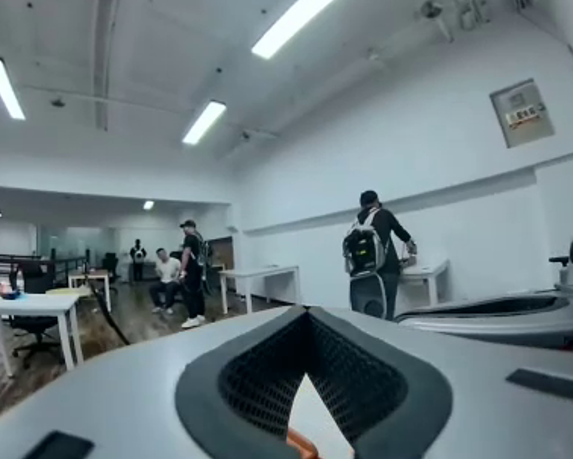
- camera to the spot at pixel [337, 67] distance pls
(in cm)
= 232
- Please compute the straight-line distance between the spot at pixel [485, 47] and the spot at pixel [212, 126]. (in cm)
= 420
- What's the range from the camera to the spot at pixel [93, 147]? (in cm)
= 332
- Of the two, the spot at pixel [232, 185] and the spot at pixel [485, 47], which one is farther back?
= spot at pixel [232, 185]
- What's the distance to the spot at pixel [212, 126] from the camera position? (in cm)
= 386
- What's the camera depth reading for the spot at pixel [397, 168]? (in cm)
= 234
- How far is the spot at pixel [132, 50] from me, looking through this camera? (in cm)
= 201
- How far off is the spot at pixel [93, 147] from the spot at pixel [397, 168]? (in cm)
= 491
